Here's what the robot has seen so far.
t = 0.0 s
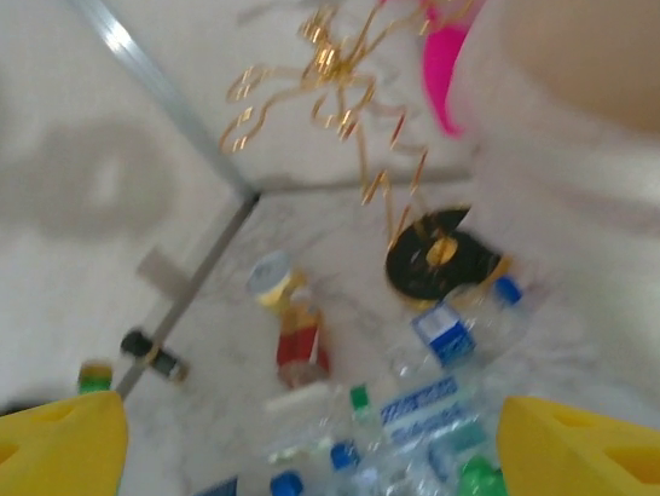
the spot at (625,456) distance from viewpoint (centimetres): 7.3
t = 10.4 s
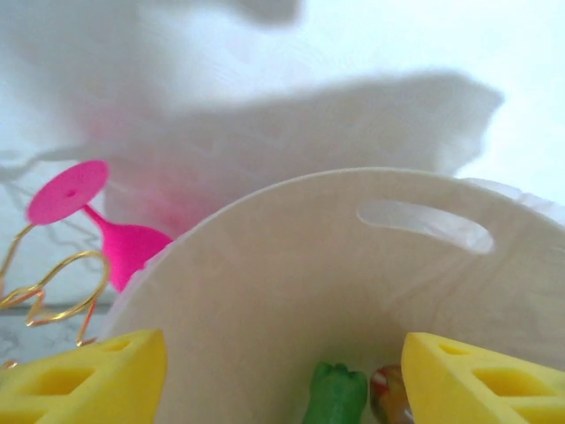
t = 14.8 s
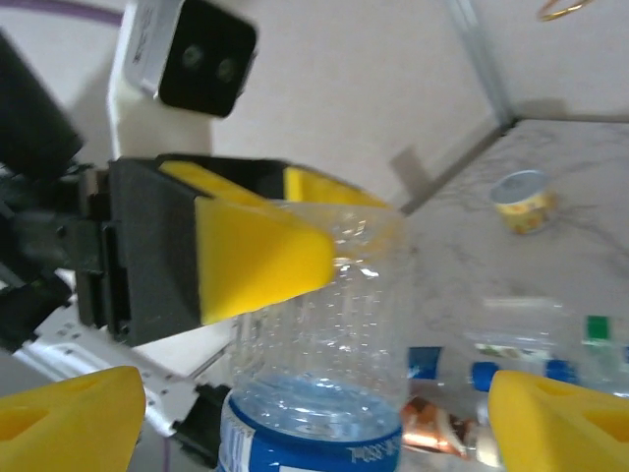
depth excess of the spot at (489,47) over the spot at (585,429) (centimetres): 70.0
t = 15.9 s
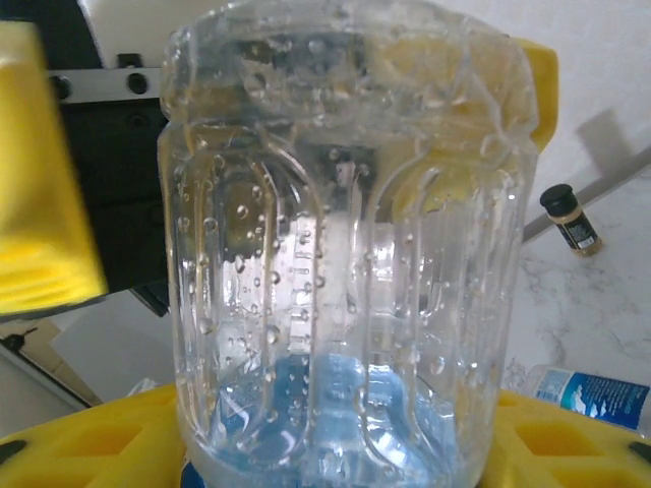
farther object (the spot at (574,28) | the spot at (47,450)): spot at (574,28)
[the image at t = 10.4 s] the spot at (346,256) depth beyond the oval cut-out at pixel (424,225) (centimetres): 4.5
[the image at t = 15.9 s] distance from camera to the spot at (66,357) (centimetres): 45.6
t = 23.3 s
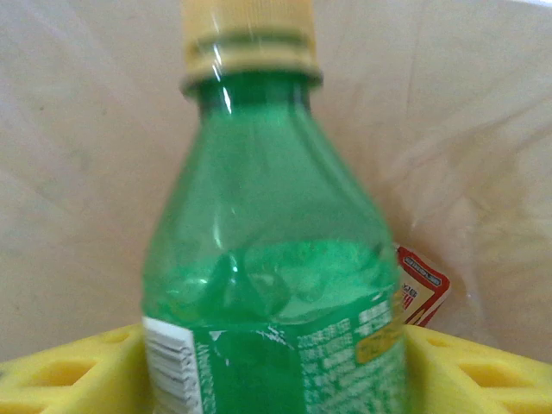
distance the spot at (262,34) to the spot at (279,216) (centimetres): 3.8
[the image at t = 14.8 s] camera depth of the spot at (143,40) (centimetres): 14.4
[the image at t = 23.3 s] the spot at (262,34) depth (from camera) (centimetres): 7.0
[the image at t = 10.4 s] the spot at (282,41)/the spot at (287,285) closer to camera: spot at (282,41)
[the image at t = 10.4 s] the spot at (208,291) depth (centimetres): 24.0
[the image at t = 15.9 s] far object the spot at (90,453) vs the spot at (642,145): spot at (642,145)
